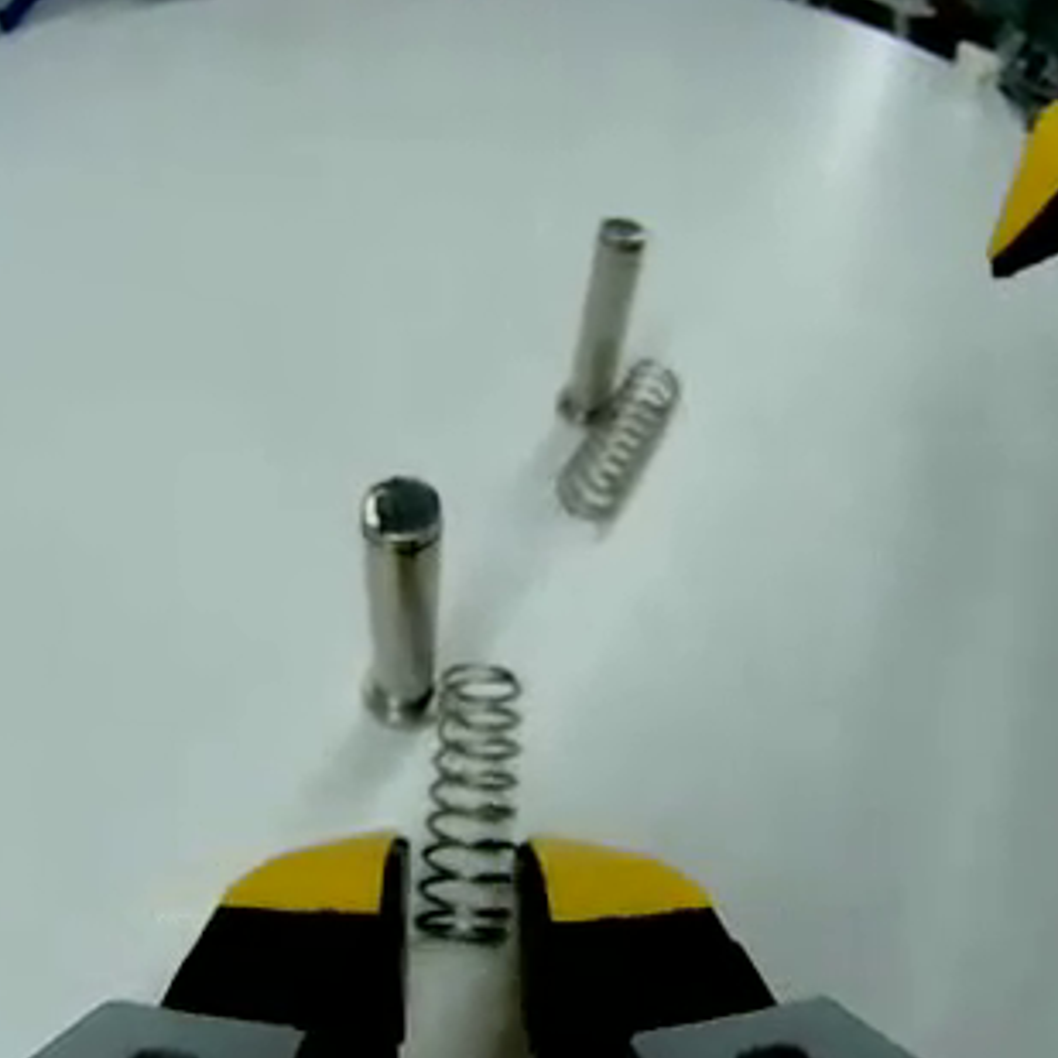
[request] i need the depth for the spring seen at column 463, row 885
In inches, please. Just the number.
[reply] 4.6
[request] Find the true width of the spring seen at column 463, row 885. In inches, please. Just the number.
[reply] 0.6
